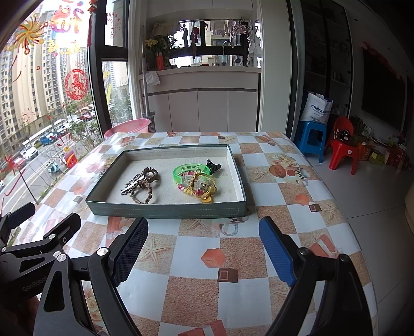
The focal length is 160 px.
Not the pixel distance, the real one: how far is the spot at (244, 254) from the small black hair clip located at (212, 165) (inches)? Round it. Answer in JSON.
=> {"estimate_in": 8}
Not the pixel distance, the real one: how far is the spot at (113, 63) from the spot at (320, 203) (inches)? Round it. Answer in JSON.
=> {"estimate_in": 67}
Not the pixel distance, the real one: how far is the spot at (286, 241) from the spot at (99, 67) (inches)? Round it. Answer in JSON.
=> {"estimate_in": 58}
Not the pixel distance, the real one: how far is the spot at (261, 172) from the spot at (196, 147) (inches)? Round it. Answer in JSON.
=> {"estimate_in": 7}
